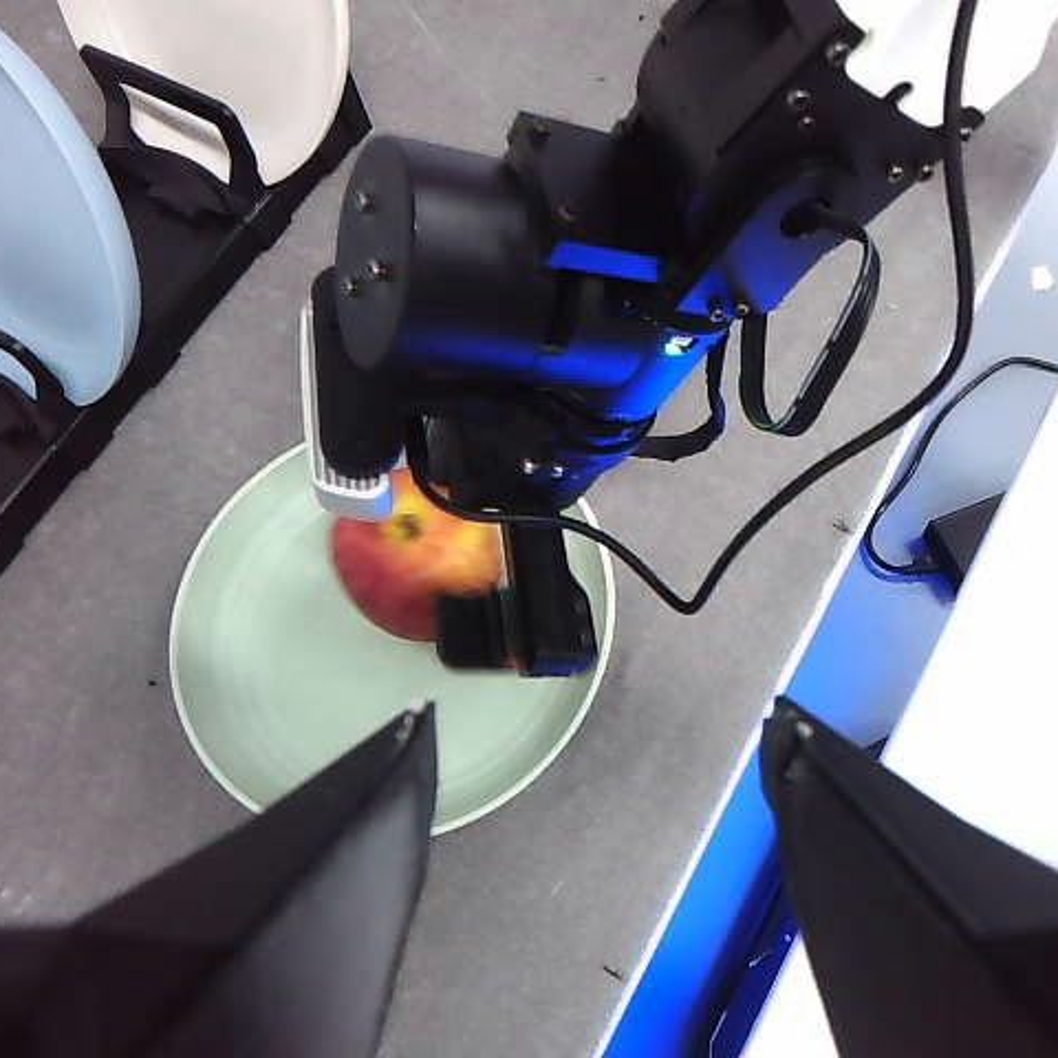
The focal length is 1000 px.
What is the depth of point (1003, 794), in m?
0.415
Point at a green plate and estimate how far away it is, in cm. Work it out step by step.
Position in the image: (285, 677)
Opposite edges: (177, 594), (579, 726)
Apparent size = sqrt((579 - 177)^2 + (726 - 594)^2) = 423 px
Actual size: about 19.4 cm
Distance from the camera = focal length * actual size / apparent size = 1000 * 19.4 / 423 = 45.9 cm
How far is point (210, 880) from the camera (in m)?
0.086
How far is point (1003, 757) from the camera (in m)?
0.420
